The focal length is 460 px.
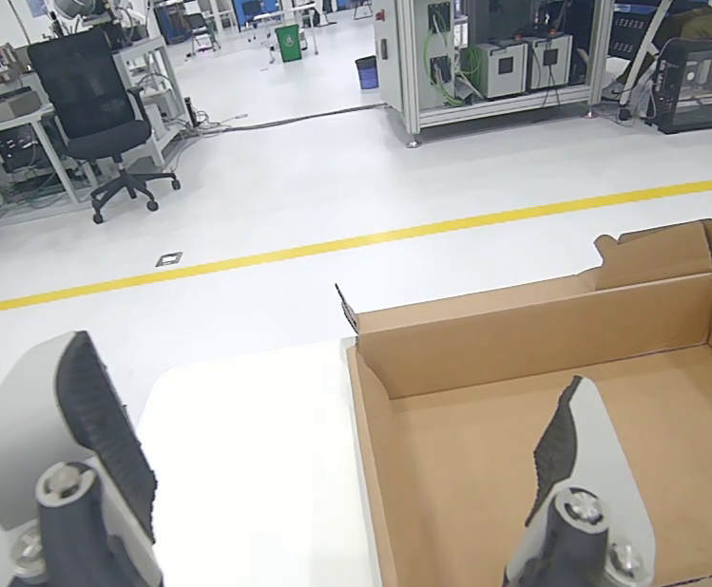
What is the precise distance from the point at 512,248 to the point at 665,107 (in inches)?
63.44

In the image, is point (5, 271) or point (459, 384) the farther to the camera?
point (5, 271)

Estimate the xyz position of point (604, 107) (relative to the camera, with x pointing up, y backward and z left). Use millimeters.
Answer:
(1216, -3194, -1628)

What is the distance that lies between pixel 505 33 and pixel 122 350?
302.9cm

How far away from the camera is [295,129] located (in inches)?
149.00

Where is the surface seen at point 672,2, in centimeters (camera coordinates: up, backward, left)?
(164.6, -273.5, -178.6)

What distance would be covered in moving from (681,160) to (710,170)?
161mm

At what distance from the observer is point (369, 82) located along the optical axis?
4287mm

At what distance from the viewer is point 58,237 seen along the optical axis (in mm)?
2757

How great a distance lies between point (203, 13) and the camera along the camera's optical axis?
6.18 metres

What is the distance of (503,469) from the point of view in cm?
32.9

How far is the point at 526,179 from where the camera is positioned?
2442 millimetres

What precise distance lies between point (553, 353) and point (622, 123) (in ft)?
10.08

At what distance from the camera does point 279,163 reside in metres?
3.19

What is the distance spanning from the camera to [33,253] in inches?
103.47

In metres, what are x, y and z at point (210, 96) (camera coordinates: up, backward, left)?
(2.063, -4.918, 1.526)

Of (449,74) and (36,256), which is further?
(449,74)

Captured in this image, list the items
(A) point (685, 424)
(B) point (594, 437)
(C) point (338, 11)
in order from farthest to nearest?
(C) point (338, 11), (A) point (685, 424), (B) point (594, 437)

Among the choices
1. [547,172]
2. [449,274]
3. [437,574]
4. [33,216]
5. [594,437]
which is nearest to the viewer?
[594,437]

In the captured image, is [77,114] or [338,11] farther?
[338,11]

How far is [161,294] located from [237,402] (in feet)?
5.76

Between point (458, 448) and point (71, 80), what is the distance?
3301mm

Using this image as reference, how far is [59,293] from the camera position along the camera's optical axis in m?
2.17
